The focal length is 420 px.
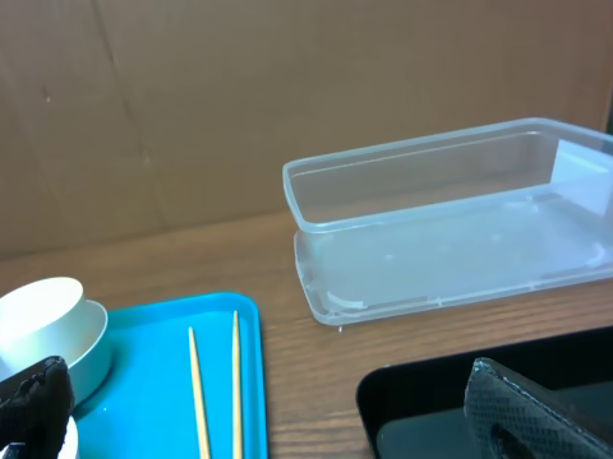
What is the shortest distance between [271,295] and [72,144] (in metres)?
0.362

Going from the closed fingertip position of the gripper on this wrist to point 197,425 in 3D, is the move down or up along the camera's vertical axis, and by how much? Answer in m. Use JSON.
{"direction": "down", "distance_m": 0.110}

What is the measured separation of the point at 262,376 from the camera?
12.54 inches

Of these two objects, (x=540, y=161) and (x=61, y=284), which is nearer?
(x=61, y=284)

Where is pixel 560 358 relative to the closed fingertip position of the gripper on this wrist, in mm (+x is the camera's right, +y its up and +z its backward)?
(176, -51, -195)

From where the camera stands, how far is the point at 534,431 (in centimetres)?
7.6

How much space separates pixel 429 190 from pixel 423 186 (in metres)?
0.010

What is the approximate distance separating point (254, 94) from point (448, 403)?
1.423 ft

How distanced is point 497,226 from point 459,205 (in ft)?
0.160

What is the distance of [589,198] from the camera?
36.8 centimetres

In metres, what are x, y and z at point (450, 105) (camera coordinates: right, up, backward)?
(0.199, 0.174, -0.599)

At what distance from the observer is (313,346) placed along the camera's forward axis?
367mm

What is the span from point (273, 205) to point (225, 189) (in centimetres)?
7.8

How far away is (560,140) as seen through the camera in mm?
487

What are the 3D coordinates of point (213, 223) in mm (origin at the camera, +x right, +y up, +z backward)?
(-144, 9, -631)

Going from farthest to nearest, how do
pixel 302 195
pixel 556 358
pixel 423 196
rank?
pixel 423 196 > pixel 302 195 > pixel 556 358

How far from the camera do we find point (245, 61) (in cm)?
53.4

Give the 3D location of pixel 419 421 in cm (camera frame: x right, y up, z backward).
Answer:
(7.5, -12.9, -28.6)

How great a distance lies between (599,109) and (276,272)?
528mm

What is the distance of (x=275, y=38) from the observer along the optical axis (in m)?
0.526

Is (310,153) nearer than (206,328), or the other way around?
(206,328)

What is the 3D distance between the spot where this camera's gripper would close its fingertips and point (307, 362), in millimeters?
266

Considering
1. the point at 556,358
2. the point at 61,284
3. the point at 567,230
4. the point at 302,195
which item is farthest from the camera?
the point at 302,195

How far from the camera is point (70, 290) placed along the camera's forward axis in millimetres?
330

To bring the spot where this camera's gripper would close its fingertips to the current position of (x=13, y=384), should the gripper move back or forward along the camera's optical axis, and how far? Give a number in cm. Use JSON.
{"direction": "back", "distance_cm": 2.2}

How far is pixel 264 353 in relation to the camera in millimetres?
364

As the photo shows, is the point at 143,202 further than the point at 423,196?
Yes
